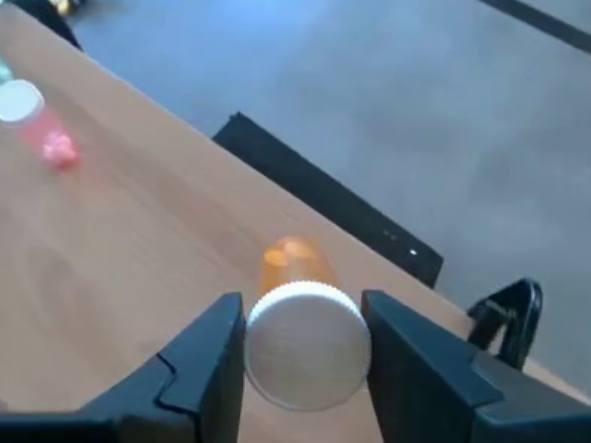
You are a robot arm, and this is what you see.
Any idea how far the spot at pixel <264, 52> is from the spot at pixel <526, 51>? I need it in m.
0.81 m

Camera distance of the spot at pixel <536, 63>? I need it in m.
1.54 m

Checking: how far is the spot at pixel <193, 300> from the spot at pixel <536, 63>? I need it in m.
1.58 m

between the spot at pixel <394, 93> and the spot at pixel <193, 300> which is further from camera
The spot at pixel <394, 93>

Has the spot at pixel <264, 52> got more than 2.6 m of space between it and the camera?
No

